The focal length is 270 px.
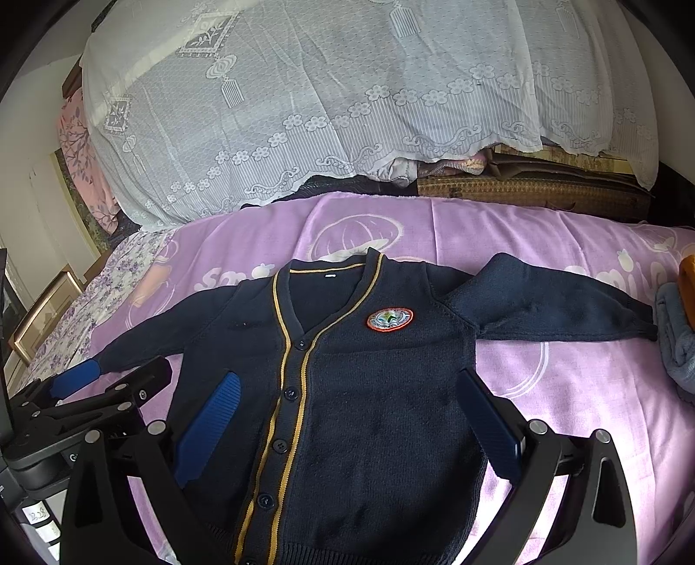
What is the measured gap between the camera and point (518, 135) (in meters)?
0.386

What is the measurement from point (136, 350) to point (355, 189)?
1.986 ft

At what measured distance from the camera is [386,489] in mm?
166

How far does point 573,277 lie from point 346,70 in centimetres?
57.8

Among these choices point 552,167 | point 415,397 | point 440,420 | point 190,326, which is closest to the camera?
point 440,420

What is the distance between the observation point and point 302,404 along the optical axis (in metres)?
0.241

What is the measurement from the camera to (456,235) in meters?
0.371

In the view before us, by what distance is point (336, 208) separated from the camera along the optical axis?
0.530 meters

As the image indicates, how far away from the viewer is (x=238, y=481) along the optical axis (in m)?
0.185

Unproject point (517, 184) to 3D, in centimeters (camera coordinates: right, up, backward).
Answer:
(37.4, 24.6, -47.8)

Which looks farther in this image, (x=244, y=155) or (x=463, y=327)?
(x=244, y=155)

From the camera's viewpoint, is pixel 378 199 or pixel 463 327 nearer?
pixel 463 327

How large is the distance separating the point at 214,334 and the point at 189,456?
30.5cm

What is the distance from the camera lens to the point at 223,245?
526mm

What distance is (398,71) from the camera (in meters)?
0.400

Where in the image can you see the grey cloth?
[678,335]

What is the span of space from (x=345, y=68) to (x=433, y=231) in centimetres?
41.9

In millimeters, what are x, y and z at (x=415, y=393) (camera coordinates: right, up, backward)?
(59, -90, -229)
